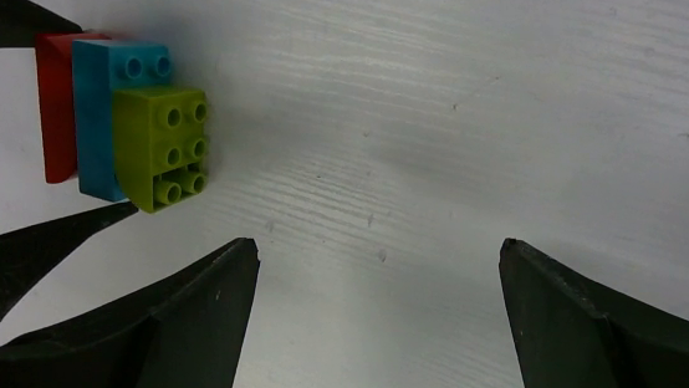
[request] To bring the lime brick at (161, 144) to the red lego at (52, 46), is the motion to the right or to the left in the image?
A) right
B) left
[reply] B)
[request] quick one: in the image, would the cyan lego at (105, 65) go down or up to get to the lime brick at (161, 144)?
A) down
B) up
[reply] A)
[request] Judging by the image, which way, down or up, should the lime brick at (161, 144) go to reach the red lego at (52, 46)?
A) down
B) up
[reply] B)
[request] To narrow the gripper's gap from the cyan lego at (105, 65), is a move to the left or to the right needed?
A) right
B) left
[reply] B)
